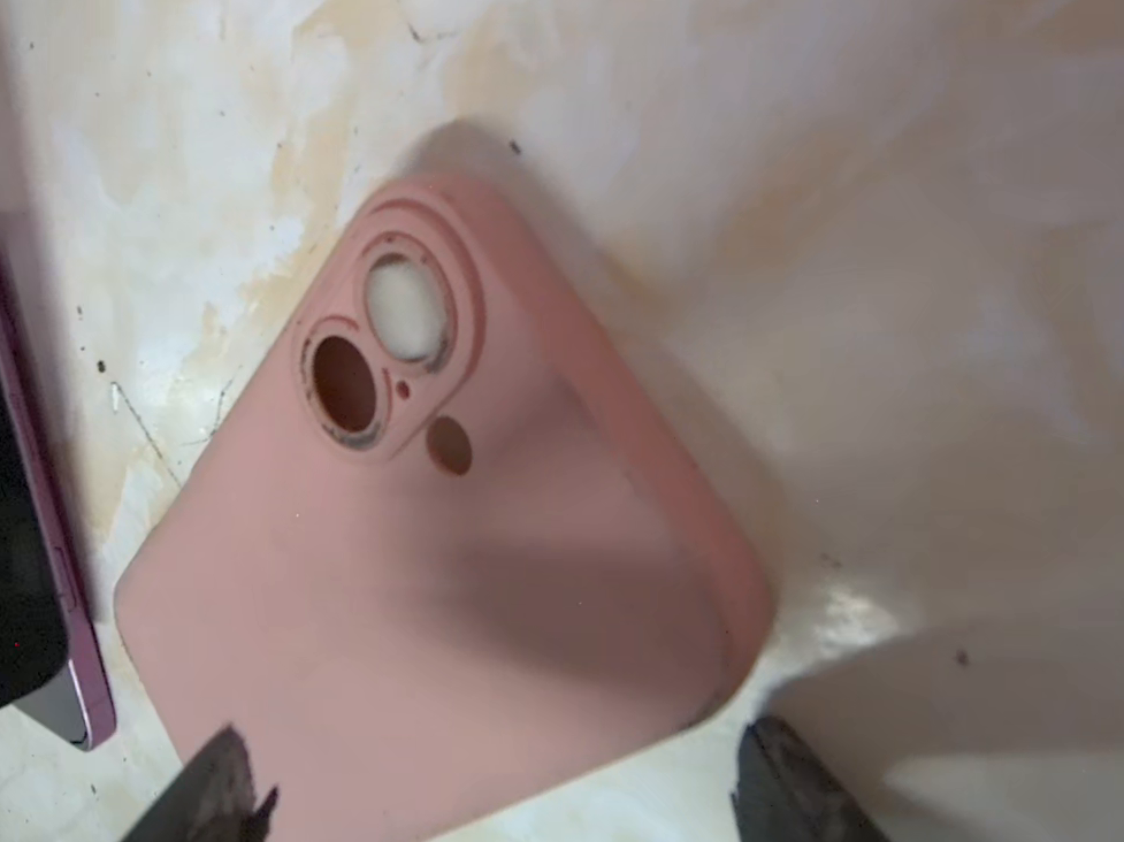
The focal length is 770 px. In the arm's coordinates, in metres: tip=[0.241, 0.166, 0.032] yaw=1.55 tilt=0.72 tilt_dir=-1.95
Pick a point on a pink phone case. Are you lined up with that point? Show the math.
Pink phone case: at (445, 634)
Where the gripper would land if lowered vertically: (542, 710)
Gap right in the picture ≈ -0.017 m
Gap up in the picture ≈ 0.005 m
Picture right, in the arm's axes = (cos(yaw), sin(yaw)) = (cos(1.55), sin(1.55)) = (0.021, 1.000)
Picture up, in the arm's axes = (-sin(yaw), cos(yaw)) = (-1.000, 0.021)
Move = gap right * picture right + gap up * picture up = -0.017 * (0.021, 1.000) + 0.005 * (-1.000, 0.021) = (-0.005, -0.017) m
Goal = tip + move = (0.241, 0.166) + (-0.005, -0.017) = (0.236, 0.149) m
Length of the move = sqrt((-0.005)^2 + (-0.017)^2) = 0.018 m
Lined up (within 0.02 m)? 0.018 < 0.02, so yes
